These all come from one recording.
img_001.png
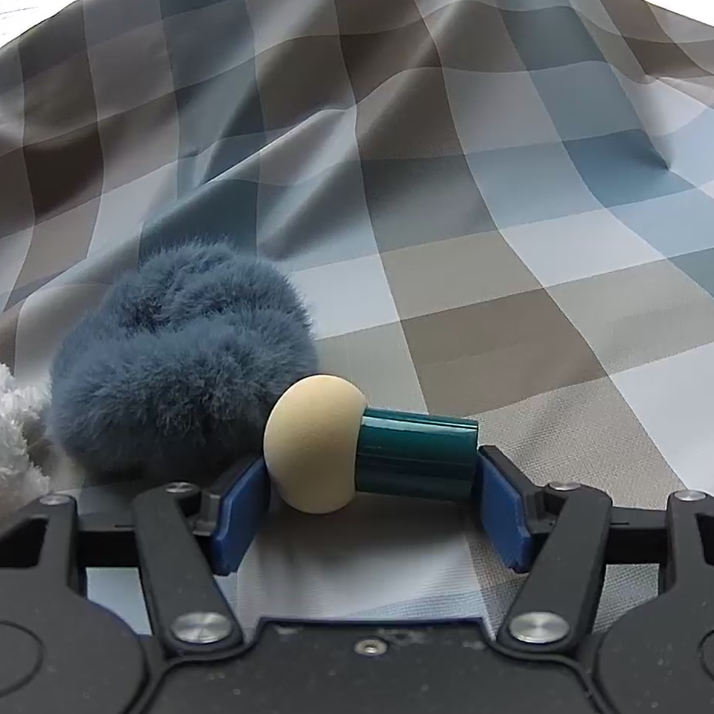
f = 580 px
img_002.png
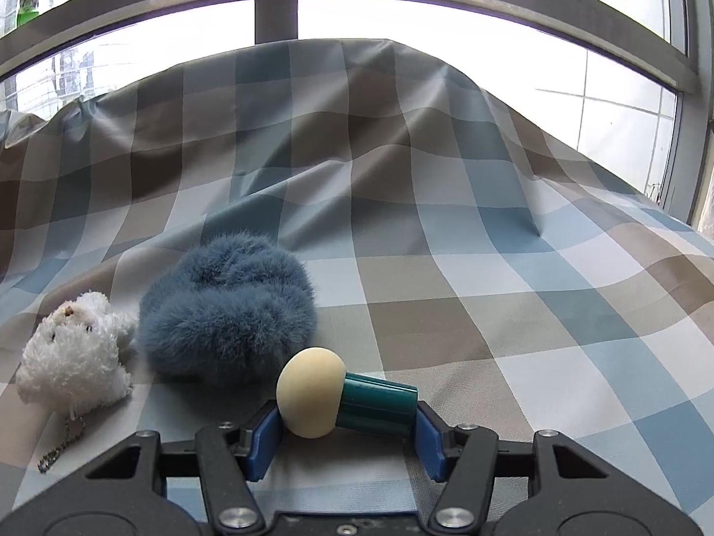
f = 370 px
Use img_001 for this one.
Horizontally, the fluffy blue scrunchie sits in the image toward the left.
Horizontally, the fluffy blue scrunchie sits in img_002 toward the left.
